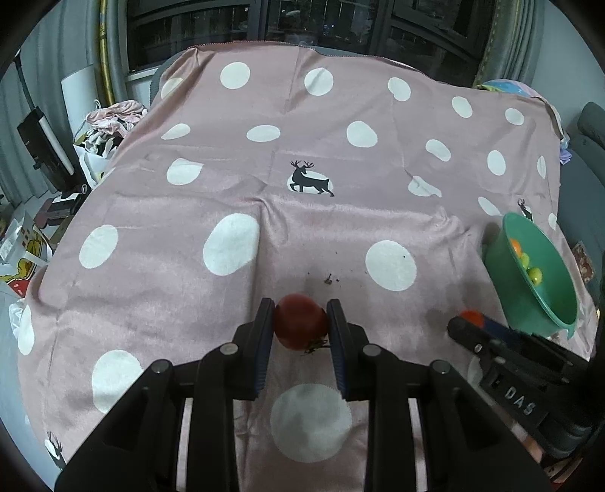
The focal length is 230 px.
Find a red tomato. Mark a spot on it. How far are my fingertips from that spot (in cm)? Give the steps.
Where the fingertips would meet: pixel (303, 308), depth ≈ 13.1 cm
Red tomato: pixel (301, 321), depth ≈ 10.7 cm
Ahead = object depth − fingertip depth = 10.7 − 13.1 = -2.4 cm
Right of the fingertips ≈ -0.1 cm
Down from the fingertips ≈ 0.0 cm
Total distance = √(ahead² + right² + down²) = √((-2.4)² + (-0.1)² + 0.0²) = 2.4 cm
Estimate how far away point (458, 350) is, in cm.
18.8
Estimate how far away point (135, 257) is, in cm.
21.5
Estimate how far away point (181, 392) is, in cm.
6.1
